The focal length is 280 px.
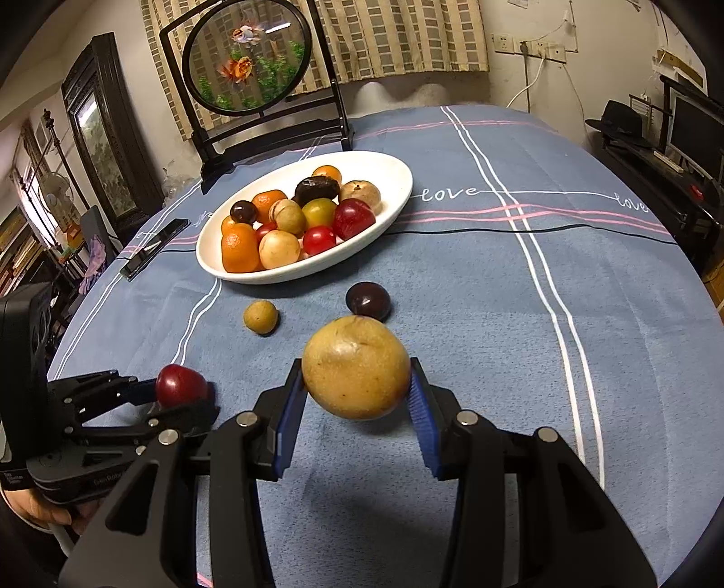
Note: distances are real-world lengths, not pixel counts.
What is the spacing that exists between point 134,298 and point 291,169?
30.3 cm

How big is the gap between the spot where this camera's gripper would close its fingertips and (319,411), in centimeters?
4.9

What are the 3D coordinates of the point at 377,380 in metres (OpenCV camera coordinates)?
(0.007, 0.031, 0.098)

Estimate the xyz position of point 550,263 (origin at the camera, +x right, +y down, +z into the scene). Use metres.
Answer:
(0.156, -0.026, 0.185)

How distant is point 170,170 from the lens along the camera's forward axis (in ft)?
4.204

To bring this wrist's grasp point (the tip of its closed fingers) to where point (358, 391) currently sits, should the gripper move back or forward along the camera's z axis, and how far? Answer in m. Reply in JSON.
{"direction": "back", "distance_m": 0.032}

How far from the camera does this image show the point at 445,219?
25.1 cm

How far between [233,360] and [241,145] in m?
0.554

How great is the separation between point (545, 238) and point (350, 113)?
1.112 m

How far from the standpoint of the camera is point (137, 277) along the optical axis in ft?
1.136

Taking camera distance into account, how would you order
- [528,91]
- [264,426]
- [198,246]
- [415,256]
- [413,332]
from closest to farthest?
[264,426], [413,332], [415,256], [198,246], [528,91]

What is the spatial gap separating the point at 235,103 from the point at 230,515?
674 mm

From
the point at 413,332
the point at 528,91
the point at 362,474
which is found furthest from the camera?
the point at 528,91

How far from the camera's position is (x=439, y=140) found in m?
0.392

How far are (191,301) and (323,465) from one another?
0.225 meters

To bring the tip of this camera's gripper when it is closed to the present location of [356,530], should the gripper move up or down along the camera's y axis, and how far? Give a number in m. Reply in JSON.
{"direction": "down", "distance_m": 0.081}

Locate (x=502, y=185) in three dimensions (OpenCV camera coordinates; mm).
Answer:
(164, -125, 268)

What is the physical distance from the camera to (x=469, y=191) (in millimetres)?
274

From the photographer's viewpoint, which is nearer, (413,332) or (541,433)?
(541,433)

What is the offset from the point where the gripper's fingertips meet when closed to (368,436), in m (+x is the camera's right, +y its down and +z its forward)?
(0.004, 0.041, 0.010)

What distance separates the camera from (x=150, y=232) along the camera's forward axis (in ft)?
1.466

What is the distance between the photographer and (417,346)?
0.174 meters

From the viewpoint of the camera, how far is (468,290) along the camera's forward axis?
19.1 centimetres

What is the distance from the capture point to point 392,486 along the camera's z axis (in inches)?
4.61

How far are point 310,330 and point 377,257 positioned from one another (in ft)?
0.282

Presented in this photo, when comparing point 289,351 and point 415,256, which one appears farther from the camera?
point 415,256

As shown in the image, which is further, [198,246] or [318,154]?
[318,154]
